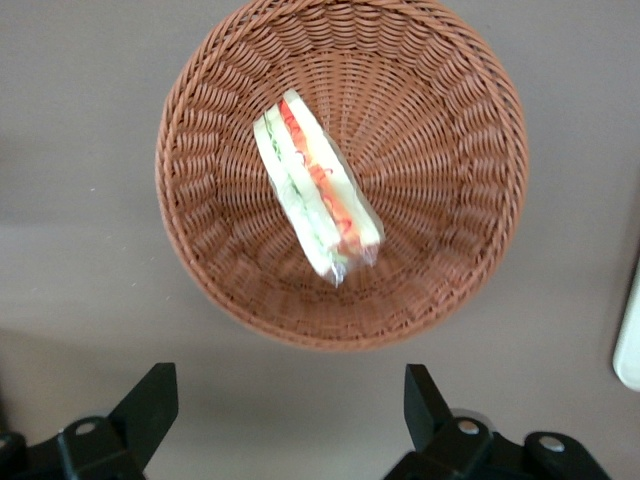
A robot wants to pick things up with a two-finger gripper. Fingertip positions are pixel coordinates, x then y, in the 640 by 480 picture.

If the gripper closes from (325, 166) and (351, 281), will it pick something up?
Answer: No

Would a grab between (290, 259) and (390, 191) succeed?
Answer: Yes

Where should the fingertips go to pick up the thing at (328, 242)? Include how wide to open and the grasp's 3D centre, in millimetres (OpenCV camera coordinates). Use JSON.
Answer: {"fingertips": [[271, 213], [353, 149]], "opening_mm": 74, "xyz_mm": [-8, -44, 274]}

